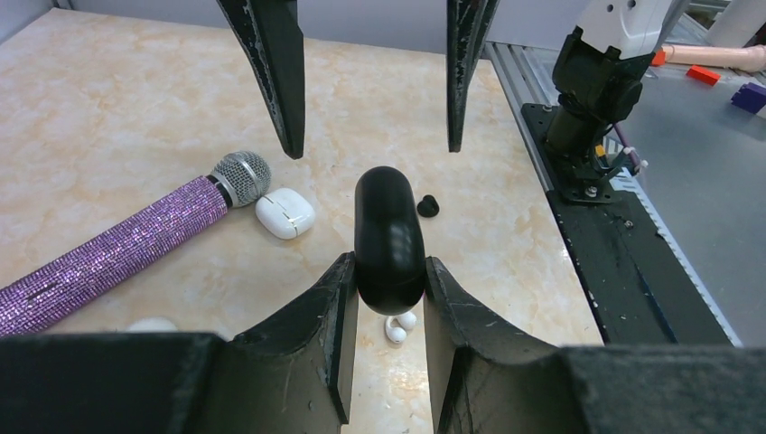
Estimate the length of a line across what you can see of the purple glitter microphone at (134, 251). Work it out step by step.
Real size: about 3.8 cm
Edge pixels: (118, 224), (144, 267)
Size in the image = sqrt((144 - 118)^2 + (267 - 224)^2) = 50 px
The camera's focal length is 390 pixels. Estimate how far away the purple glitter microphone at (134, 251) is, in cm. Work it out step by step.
Depth = focal length * real size / size in the image = 390 * 3.8 / 50 = 29.6 cm
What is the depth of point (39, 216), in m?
0.345
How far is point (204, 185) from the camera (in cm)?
33.7
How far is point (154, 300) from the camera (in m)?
0.308
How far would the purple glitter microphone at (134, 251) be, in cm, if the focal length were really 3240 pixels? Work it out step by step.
Depth = focal length * real size / size in the image = 3240 * 3.8 / 50 = 246.2 cm
